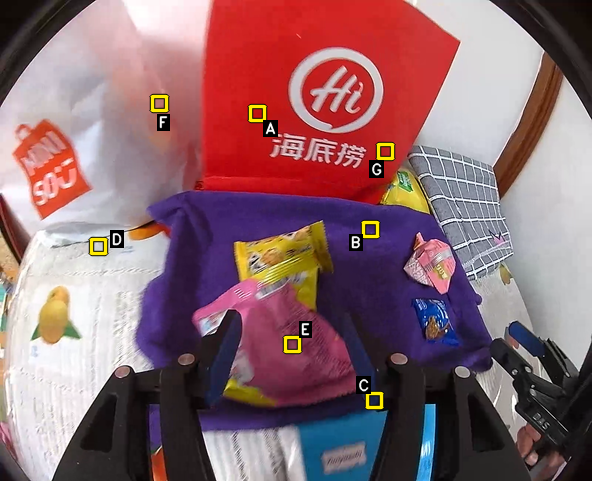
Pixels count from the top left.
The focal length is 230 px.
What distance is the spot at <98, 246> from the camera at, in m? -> 0.187
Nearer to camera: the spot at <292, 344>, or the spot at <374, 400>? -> spot at <374, 400>
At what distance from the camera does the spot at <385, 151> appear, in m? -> 0.214
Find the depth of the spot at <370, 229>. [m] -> 0.272
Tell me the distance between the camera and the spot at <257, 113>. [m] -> 0.163
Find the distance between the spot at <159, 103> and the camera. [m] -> 0.152
